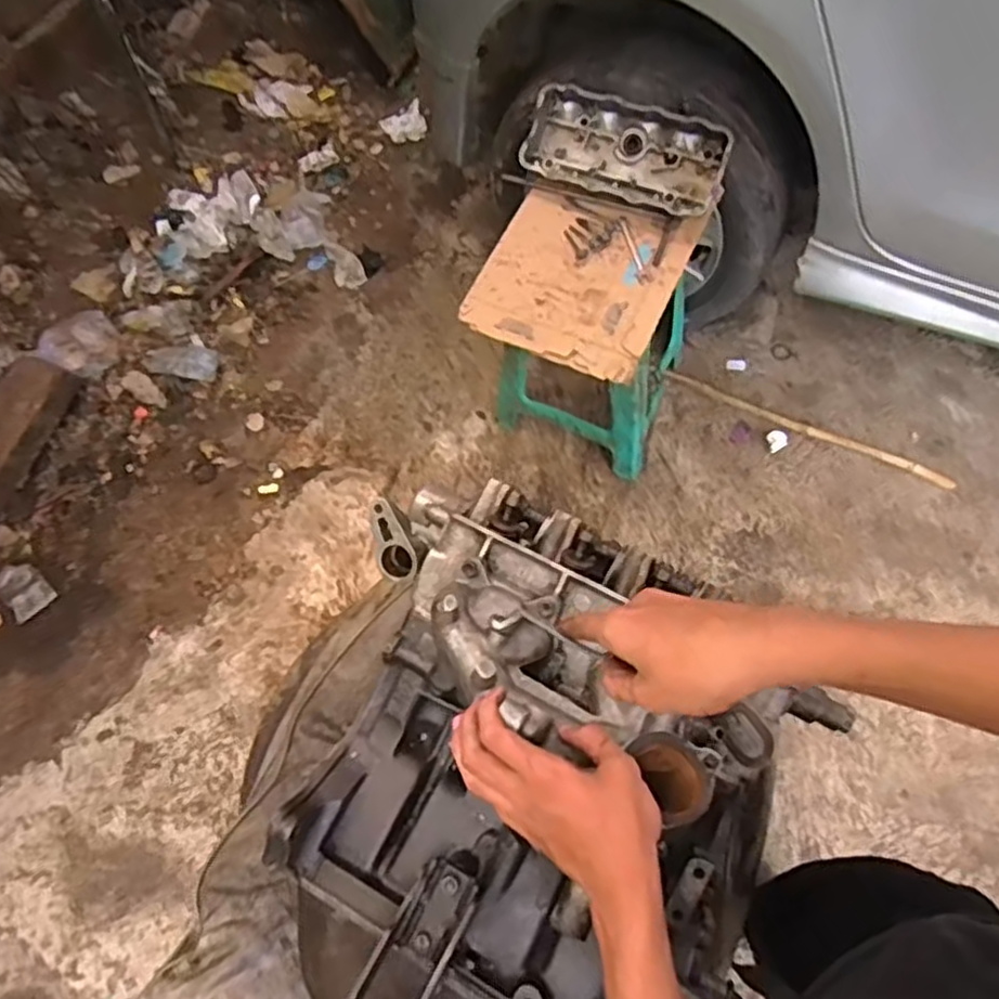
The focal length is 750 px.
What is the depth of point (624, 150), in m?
1.19
